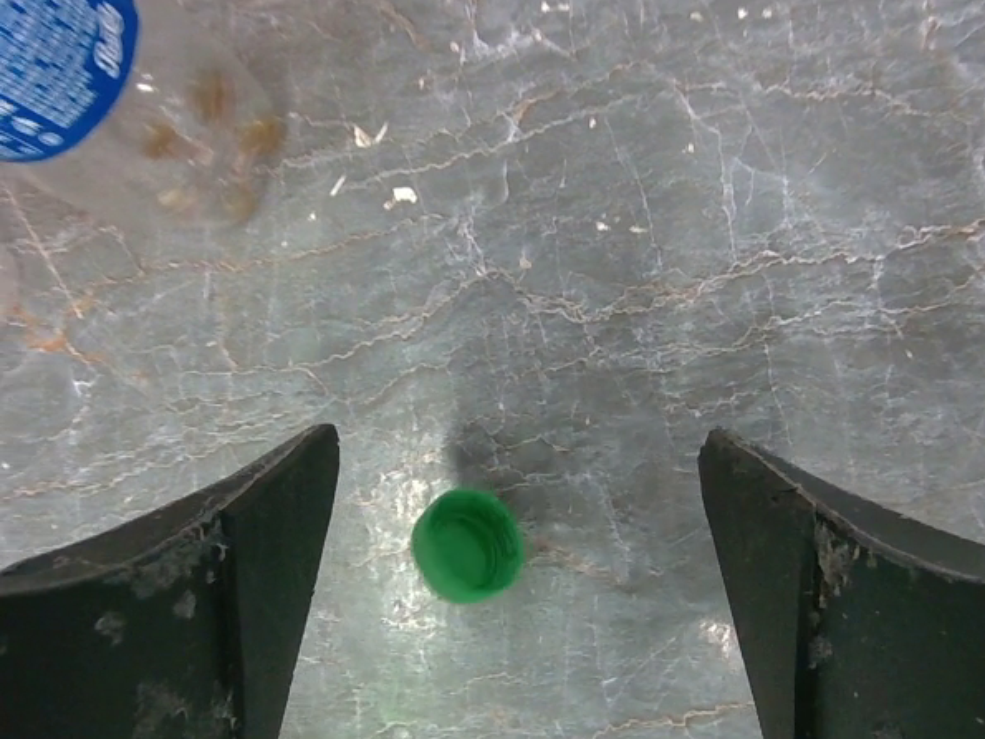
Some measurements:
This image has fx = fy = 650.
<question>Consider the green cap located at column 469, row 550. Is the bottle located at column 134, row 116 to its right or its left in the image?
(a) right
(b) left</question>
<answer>(b) left</answer>
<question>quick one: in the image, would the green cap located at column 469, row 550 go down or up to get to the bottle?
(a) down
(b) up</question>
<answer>(b) up</answer>
